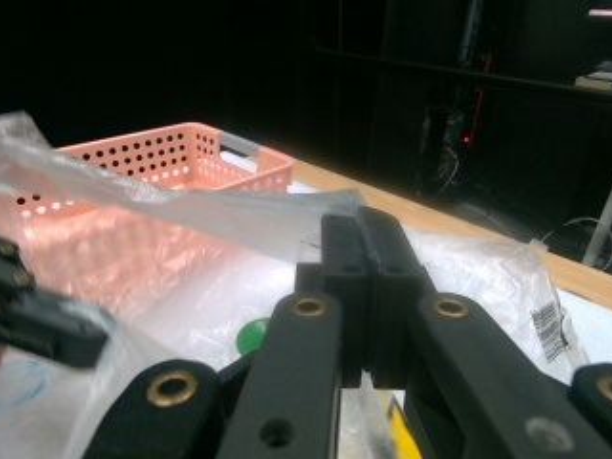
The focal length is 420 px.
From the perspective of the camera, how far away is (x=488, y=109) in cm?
192.0

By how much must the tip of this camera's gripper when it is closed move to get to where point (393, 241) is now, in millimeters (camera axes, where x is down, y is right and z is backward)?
(-4, 6, 19)

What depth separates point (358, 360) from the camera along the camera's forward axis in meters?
0.083

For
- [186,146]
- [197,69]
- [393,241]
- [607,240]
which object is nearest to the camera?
[393,241]

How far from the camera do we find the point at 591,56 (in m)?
1.581

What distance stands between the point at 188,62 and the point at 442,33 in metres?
1.112

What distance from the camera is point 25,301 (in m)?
0.170

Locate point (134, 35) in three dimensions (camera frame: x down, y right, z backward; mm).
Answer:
(-458, -402, -990)

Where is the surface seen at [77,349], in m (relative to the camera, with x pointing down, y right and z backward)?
(0.048, -0.091, -0.168)

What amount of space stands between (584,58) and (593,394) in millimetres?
2012

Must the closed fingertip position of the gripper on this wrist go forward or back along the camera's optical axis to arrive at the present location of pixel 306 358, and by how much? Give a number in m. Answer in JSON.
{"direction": "back", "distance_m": 0.052}

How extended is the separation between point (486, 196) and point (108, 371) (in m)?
2.005

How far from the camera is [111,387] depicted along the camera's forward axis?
0.284 meters

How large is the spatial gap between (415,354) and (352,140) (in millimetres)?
1608

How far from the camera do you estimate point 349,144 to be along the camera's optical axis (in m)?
1.635

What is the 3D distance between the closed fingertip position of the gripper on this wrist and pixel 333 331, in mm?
48

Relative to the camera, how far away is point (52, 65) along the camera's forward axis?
877 millimetres

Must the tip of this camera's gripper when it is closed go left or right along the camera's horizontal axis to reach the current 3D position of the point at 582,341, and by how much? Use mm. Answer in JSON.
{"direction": "right", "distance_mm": 207}

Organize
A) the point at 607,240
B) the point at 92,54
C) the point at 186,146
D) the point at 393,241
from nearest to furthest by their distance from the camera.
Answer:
1. the point at 393,241
2. the point at 186,146
3. the point at 92,54
4. the point at 607,240

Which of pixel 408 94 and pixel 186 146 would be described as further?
pixel 408 94

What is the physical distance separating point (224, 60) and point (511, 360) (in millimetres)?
1300

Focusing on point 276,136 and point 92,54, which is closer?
point 92,54

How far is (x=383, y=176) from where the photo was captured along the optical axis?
5.868ft

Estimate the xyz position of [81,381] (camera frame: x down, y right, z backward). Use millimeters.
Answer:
(105, -155, -292)

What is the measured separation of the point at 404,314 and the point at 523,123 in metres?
1.980

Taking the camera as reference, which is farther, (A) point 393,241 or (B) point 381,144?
(B) point 381,144

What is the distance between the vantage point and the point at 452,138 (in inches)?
76.48
